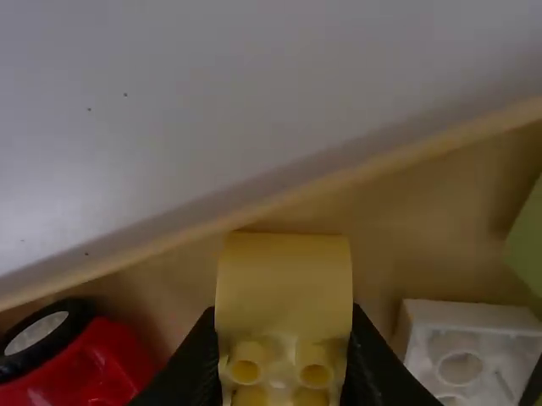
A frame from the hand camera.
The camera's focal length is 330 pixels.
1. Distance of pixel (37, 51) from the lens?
8.0 cm
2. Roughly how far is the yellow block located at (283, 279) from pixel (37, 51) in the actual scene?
8.1 cm
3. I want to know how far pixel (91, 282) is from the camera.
10.4 cm
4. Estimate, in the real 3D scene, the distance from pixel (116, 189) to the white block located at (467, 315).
10.2 cm
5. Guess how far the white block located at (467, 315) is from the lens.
8.8 cm
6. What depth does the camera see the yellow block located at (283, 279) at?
7.5 cm
